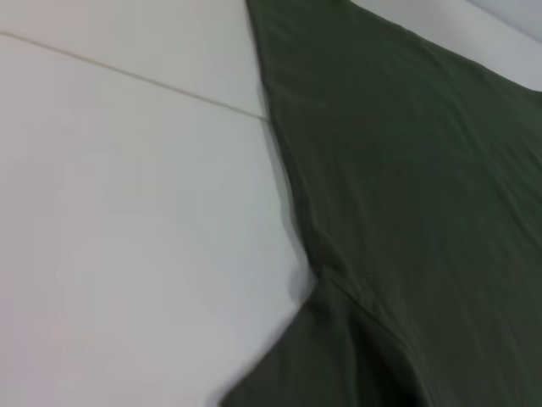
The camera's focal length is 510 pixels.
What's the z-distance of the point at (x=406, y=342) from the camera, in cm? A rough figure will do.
In camera coordinates, the point at (x=406, y=342) has a depth of 28 cm.

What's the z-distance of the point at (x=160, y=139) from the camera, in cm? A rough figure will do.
In camera coordinates, the point at (x=160, y=139) has a depth of 30 cm.

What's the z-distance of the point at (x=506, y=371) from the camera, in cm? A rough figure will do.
In camera coordinates, the point at (x=506, y=371) has a depth of 31 cm.

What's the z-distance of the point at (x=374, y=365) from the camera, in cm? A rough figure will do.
In camera coordinates, the point at (x=374, y=365) has a depth of 27 cm.

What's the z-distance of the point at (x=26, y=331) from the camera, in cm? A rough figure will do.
In camera coordinates, the point at (x=26, y=331) has a depth of 19 cm.

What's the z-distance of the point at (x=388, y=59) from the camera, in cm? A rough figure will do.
In camera coordinates, the point at (x=388, y=59) has a depth of 56 cm.

